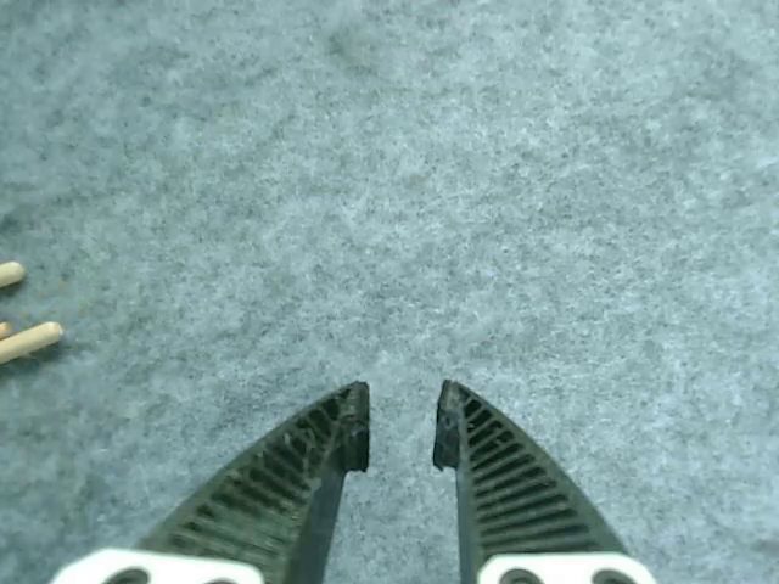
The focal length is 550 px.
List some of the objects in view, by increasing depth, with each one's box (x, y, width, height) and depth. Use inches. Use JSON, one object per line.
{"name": "wooden stick", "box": [0, 322, 63, 43], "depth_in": 5.7}
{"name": "wooden stick", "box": [0, 262, 26, 26], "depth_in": 5.8}

